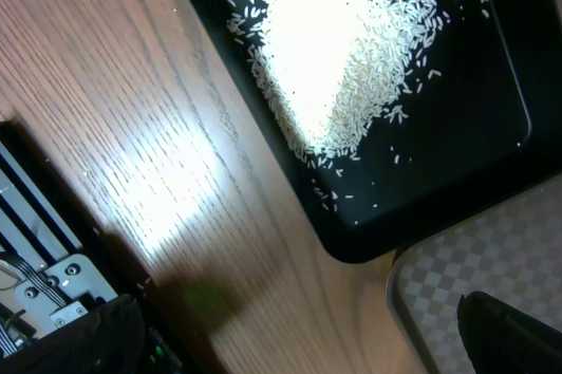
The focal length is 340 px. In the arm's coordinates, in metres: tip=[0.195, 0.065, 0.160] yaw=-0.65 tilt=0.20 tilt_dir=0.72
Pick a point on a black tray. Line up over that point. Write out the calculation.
Black tray: at (493, 132)
Where the gripper would land: (288, 184)
Offset right in the picture ~ 0.153 m
Offset up in the picture ~ 0.036 m
Picture right, in the arm's axes = (cos(yaw), sin(yaw)) = (cos(-0.65), sin(-0.65)) = (0.796, -0.605)
Picture up, in the arm's axes = (-sin(yaw), cos(yaw)) = (0.605, 0.796)
Move = offset right * picture right + offset up * picture up = 0.153 * (0.796, -0.605) + 0.036 * (0.605, 0.796) = (0.144, -0.064) m
New position = tip + move = (0.195, 0.065) + (0.144, -0.064) = (0.339, 0.001) m
Length of the move = sqrt(0.144**2 + (-0.064)**2) = 0.158 m
Already lined up (within 0.02 m)? 0.158 >= 0.02, so no
